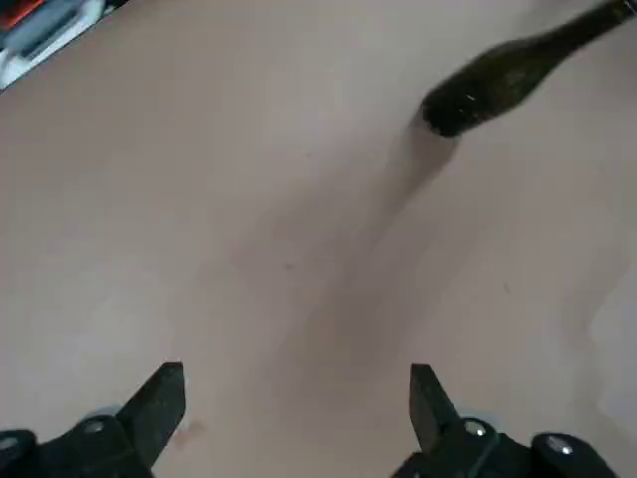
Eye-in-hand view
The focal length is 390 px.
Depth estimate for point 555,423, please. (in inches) It's about 26.1 inches away.
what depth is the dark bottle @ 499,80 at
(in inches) I'd estimate 18.8 inches.
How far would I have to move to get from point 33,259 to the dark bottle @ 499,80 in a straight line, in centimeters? The distance is about 60.7 centimeters.
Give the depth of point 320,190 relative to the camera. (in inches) Approximately 21.9 inches.
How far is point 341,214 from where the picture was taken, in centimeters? It's about 56.4 centimeters away.
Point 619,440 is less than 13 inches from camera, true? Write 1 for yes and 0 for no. 0
